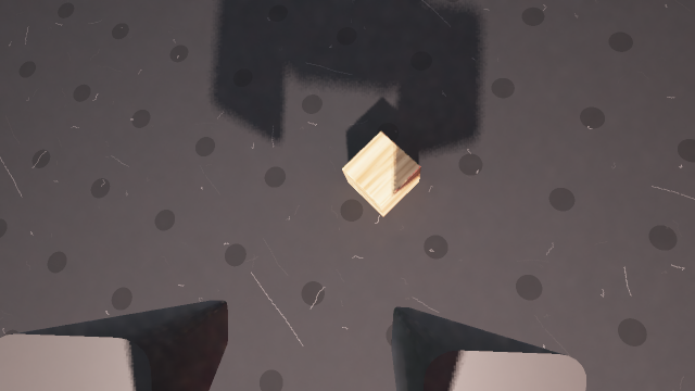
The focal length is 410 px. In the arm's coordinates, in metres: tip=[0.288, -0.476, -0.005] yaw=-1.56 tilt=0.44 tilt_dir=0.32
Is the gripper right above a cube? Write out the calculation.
Cube: pixel (382, 173)
Spot straight below the gripper: (347, 314)
Gap right in the picture: about 0.019 m
Gap up in the picture: about 0.069 m
Picture right, in the arm's axes = (cos(yaw), sin(yaw)) = (cos(-1.56), sin(-1.56)) = (0.011, -1.000)
Picture up, in the arm's axes = (-sin(yaw), cos(yaw)) = (1.000, 0.011)
Move = gap right * picture right + gap up * picture up = 0.019 * (0.011, -1.000) + 0.069 * (1.000, 0.011) = (0.069, -0.018) m
Goal = tip + move = (0.288, -0.476) + (0.069, -0.018) = (0.357, -0.494) m
Length of the move = sqrt(0.069^2 + (-0.018)^2) = 0.071 m
Lined up (within 0.02 m)? 0.071 >= 0.02, so no
